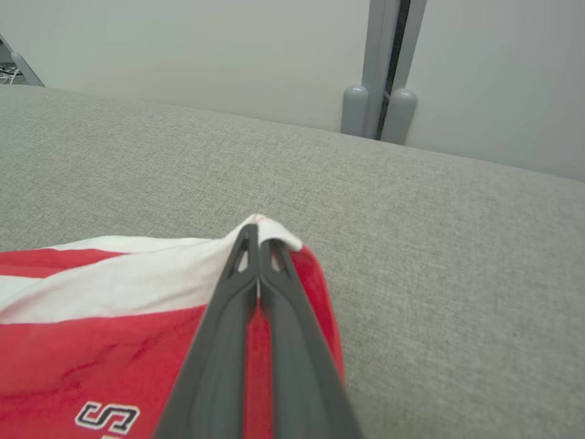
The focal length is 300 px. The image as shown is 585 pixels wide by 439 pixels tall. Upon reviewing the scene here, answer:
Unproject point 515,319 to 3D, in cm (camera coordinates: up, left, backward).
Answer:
(-4.6, -10.3, -14.6)

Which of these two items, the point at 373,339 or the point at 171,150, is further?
the point at 171,150

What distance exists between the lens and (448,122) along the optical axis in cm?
48.3

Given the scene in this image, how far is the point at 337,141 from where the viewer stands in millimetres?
250

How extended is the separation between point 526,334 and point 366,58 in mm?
418

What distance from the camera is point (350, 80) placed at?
47.8cm

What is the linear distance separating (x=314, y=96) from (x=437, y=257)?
16.71 inches

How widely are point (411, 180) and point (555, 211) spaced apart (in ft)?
0.27

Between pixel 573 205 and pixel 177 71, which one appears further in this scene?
pixel 177 71

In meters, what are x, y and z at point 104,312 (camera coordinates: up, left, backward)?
(-0.044, 0.090, -0.135)

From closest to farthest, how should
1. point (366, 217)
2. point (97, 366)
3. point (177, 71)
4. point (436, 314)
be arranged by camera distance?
point (97, 366) < point (436, 314) < point (366, 217) < point (177, 71)

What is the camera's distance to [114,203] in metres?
0.20

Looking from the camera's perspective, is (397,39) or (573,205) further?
(397,39)

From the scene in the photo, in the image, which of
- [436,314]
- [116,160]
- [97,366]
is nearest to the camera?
[97,366]

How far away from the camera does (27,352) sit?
125mm

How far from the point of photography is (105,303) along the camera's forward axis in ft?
0.45

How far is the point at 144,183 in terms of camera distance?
21.3 centimetres

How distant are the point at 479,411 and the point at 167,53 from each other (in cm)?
67.6

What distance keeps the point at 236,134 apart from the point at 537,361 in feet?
0.78

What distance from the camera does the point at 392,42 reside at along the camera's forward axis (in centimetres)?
42.8

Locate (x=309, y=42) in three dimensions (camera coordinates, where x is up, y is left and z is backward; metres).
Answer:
(0.267, -0.026, -0.452)

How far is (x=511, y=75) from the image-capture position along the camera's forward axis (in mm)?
399

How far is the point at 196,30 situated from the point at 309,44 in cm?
20.8
